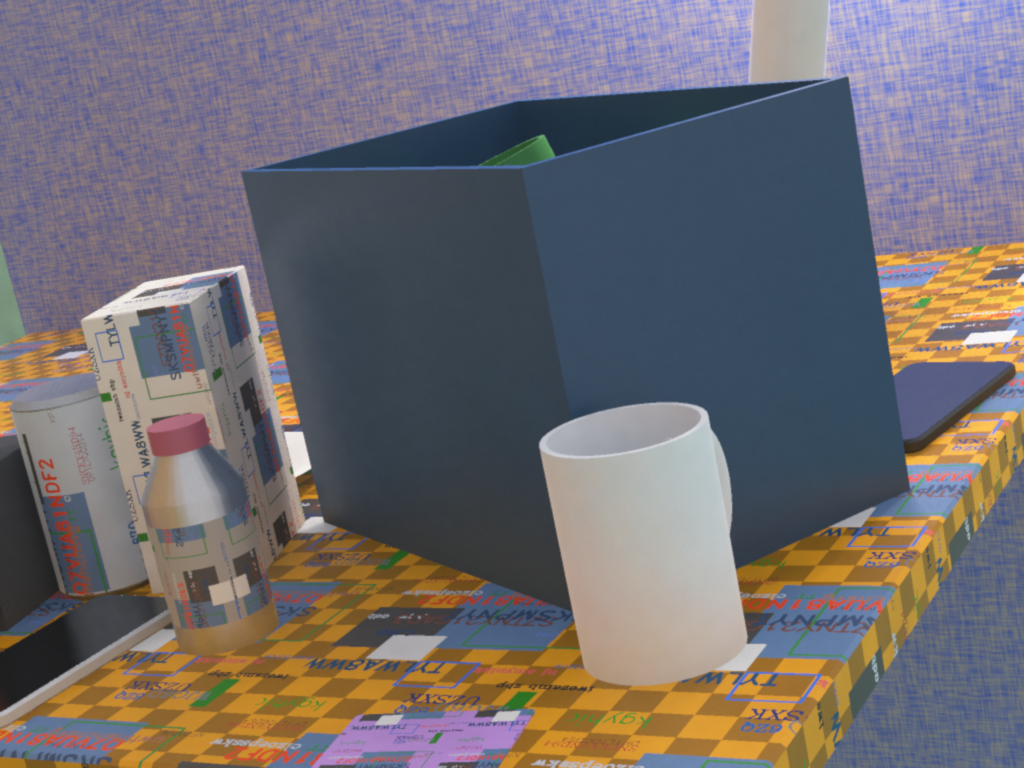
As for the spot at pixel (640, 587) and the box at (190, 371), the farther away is the box at (190, 371).
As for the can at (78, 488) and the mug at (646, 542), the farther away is the can.
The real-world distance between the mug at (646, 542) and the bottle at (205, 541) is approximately 25 cm.
